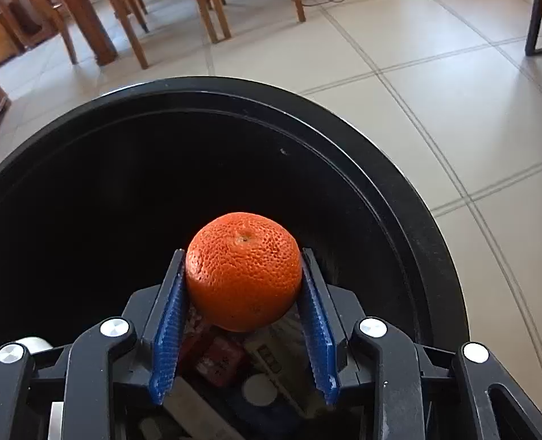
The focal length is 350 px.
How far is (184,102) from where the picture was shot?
179 mm

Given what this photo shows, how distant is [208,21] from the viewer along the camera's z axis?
1.503m

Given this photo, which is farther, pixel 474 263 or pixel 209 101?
pixel 474 263

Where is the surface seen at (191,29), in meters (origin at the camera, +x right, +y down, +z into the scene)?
(-0.432, -1.056, 1.720)

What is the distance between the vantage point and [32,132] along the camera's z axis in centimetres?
155.6

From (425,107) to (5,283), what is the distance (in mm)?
1243

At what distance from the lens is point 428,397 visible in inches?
2.72

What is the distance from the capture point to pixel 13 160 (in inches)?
6.91

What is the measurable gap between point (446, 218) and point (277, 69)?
901 mm

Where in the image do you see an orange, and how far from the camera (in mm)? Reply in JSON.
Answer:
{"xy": [244, 278], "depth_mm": 99}

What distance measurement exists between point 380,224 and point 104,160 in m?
0.167

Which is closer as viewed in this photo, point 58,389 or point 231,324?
point 58,389

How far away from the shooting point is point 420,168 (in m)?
0.986

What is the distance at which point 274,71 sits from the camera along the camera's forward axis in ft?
4.445

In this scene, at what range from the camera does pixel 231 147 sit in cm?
18.8

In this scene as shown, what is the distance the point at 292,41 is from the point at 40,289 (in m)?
1.537

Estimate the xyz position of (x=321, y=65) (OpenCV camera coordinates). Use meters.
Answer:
(0.214, -0.622, 1.327)

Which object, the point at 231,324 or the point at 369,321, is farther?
the point at 231,324
